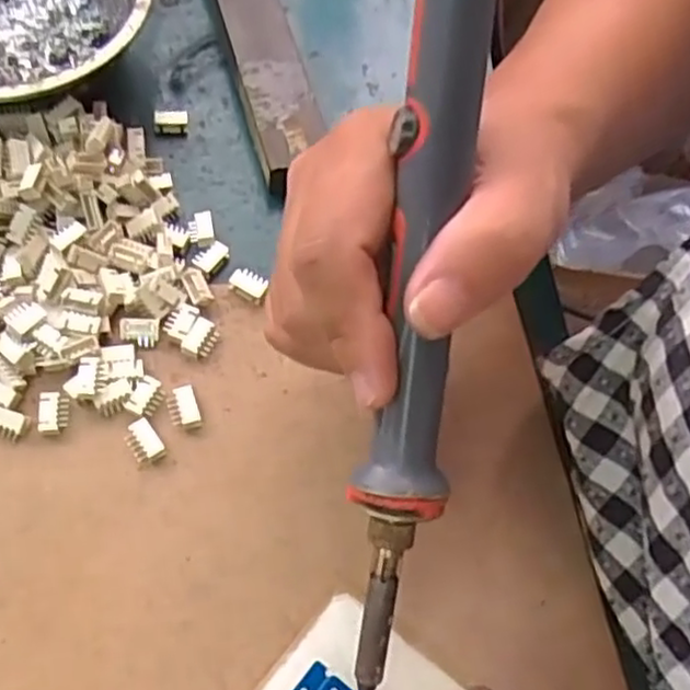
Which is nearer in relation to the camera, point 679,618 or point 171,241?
point 679,618

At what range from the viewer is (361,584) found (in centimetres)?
26.4

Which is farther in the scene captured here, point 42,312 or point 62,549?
point 42,312

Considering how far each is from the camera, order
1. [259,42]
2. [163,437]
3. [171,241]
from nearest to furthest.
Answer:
[163,437] < [171,241] < [259,42]

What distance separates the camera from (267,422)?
290mm

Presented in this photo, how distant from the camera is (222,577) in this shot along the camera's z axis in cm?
25.8

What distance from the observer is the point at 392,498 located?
0.652 ft

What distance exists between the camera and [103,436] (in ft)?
0.91

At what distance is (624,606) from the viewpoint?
263 mm

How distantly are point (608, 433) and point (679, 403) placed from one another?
0.05m

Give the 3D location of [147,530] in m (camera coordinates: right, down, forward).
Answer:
(-0.073, 0.068, 0.262)

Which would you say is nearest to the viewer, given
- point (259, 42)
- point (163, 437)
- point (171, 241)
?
point (163, 437)

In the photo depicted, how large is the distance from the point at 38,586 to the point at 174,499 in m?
0.06

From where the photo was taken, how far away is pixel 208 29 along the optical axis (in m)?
0.39

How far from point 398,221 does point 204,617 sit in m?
0.15

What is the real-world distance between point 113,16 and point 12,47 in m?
0.05

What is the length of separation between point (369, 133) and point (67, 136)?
0.567 ft

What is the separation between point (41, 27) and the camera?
0.35 m

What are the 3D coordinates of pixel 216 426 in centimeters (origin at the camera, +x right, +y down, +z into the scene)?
(-5.1, 3.2, 28.6)

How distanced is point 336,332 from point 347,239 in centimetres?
2.3

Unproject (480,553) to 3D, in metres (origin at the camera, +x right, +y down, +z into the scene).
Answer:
(0.047, 0.076, 0.274)

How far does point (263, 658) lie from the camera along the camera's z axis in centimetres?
24.6
